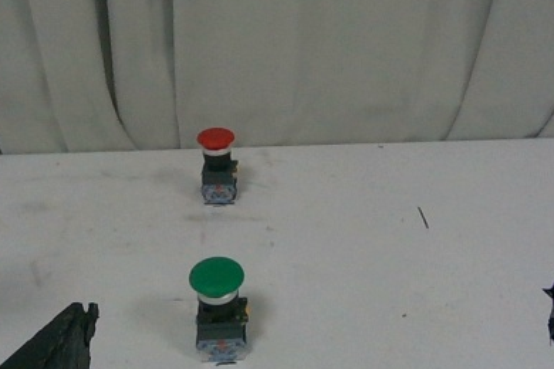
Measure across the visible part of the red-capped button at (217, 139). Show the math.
True size: about 3.6 cm
Edges: (198, 139), (233, 139)
Size in the image = 233 - 198 = 35 px
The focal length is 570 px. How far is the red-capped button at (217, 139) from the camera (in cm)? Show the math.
Depth = focal length * true size / size in the image = 570 * 3.6 / 35 = 58.6 cm
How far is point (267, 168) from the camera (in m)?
0.670
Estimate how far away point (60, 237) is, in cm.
56.7
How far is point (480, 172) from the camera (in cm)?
64.8
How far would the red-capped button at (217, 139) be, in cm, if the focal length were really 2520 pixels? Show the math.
Depth = focal length * true size / size in the image = 2520 * 3.6 / 35 = 259.2 cm
